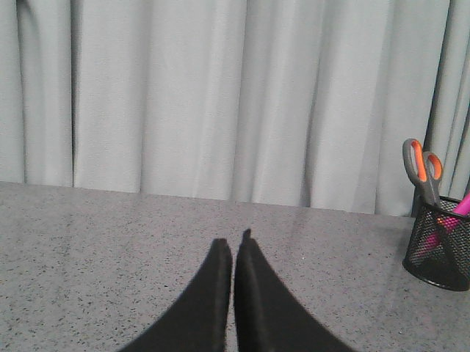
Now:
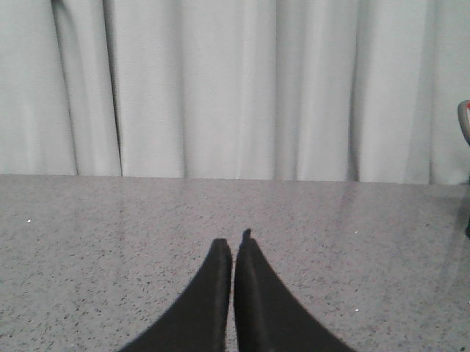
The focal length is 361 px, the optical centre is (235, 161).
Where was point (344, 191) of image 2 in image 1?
[295, 216]
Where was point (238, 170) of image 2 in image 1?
[195, 188]
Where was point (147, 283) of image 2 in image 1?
[89, 303]
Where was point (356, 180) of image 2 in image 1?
[308, 206]
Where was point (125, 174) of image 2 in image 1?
[76, 186]
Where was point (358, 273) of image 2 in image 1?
[301, 299]
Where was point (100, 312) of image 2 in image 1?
[34, 333]
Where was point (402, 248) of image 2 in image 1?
[344, 276]
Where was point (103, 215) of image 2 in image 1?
[49, 228]
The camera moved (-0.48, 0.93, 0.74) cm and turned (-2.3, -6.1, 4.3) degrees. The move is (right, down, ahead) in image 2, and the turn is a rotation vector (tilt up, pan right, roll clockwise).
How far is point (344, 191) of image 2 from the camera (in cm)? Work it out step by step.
Match in image 1: (295, 216)
Lens distortion: small
With the camera's turn undone = (295, 216) rotated by (2.3, 6.1, -4.3) degrees = (338, 196)
Parallax in x = 338 - 344 = -6 px, too small to triangulate
Estimated depth ≈ 60.0 cm
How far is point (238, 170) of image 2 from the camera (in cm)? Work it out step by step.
Match in image 1: (195, 188)
Lens distortion: small
With the camera's turn undone = (195, 188) rotated by (2.3, 6.1, -4.3) degrees = (235, 175)
Parallax in y = 175 - 170 = 5 px, too small to triangulate
Estimated depth ≈ 63.5 cm
